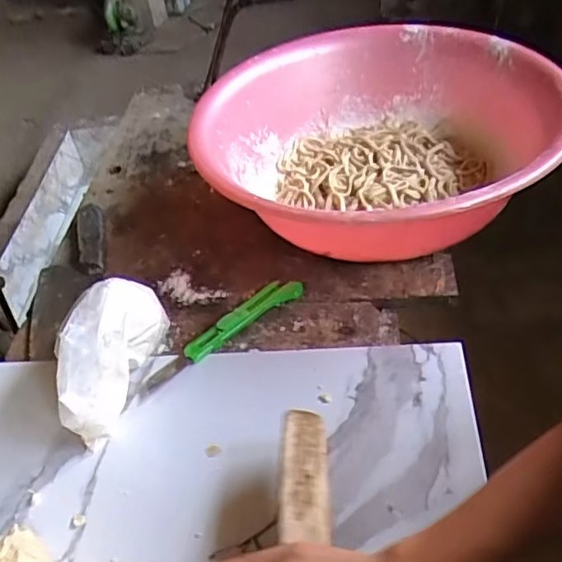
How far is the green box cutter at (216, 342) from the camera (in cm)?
58.3
